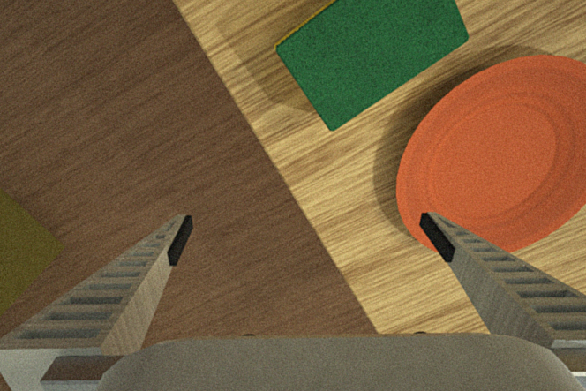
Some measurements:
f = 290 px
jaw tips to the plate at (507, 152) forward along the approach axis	12 cm.
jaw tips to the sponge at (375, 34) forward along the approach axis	8 cm.
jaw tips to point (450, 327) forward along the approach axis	13 cm.
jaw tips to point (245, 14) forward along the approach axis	12 cm.
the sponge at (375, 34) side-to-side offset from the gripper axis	Right by 5 cm.
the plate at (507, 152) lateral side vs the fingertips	Right.
